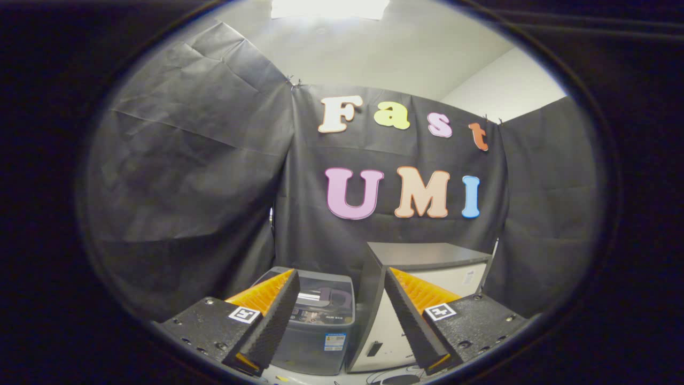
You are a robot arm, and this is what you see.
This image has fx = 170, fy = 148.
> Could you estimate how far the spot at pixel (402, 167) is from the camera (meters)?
It's roughly 0.826 m from the lens.
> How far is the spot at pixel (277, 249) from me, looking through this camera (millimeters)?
779 mm from the camera.
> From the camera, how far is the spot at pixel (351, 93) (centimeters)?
86.3 cm, roughly.
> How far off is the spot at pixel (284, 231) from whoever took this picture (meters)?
Close to 0.778 m.
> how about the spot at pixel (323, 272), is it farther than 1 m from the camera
No
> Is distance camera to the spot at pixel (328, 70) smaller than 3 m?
Yes
